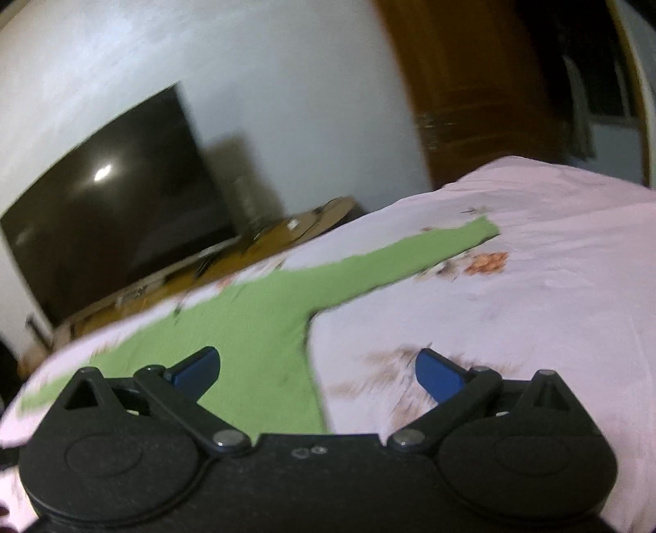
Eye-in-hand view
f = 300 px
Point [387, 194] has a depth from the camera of 1538 mm.
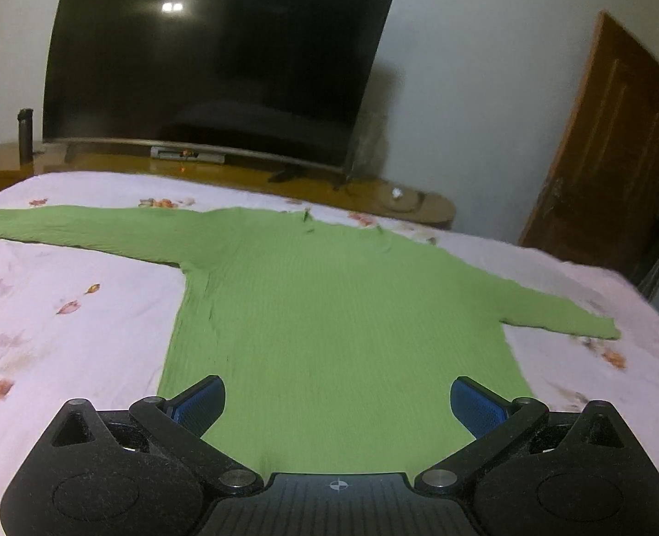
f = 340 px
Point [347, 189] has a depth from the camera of 1188 mm.
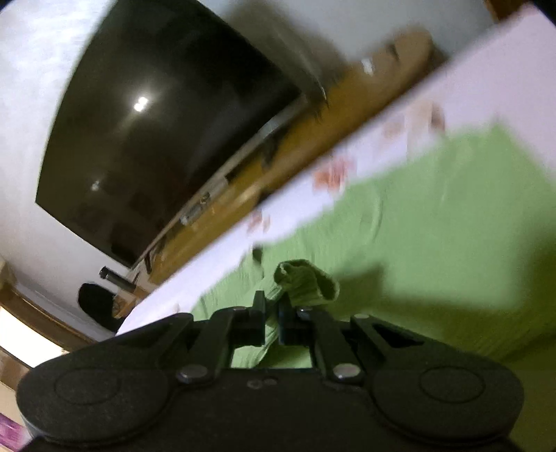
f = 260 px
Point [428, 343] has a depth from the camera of 62 mm.
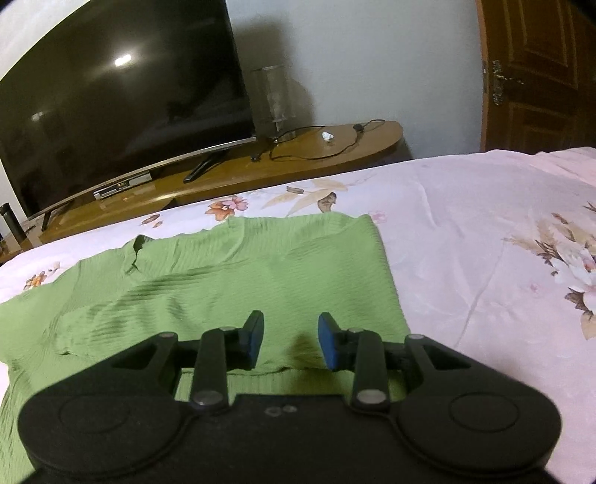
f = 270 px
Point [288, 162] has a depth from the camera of 764 mm.
